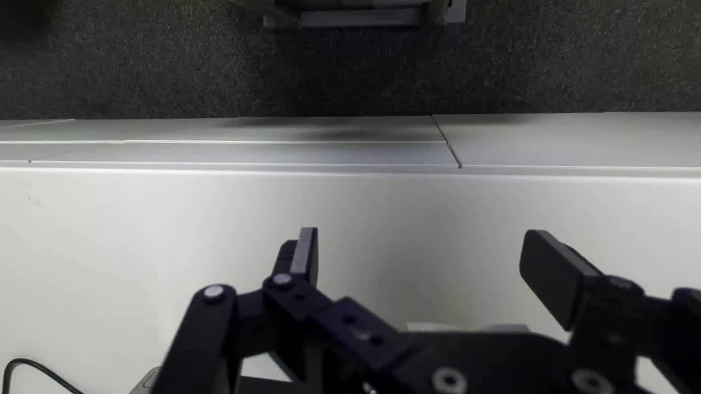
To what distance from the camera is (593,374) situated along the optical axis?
0.071m

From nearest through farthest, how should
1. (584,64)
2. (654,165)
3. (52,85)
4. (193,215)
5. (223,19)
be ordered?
1. (654,165)
2. (193,215)
3. (584,64)
4. (223,19)
5. (52,85)

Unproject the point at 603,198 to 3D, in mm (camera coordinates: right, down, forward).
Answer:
(249, 2, 362)

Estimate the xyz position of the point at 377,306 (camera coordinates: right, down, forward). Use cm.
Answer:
(3.8, 12.9, 43.9)

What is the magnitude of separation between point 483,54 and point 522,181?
0.917m

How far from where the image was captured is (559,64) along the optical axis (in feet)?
3.661

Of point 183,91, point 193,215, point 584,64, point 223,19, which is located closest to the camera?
point 193,215

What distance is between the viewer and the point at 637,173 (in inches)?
14.09

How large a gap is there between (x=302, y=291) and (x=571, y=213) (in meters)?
0.353

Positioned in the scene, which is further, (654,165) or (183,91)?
(183,91)

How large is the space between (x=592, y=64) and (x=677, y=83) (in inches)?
9.25

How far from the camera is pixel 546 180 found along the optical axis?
366 millimetres

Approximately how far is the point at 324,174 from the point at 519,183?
198 mm

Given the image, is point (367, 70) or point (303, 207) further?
point (367, 70)

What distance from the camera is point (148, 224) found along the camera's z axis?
46.2cm

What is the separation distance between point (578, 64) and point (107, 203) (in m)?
1.240

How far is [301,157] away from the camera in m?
0.472

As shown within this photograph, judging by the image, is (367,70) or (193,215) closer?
(193,215)

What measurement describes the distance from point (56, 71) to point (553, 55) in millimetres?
1787

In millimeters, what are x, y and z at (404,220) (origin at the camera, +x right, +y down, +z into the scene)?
(64, 26, 403)

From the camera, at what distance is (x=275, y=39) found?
4.156 feet

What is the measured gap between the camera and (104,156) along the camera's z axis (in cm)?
51.3

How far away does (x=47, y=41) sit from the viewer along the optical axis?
4.729ft
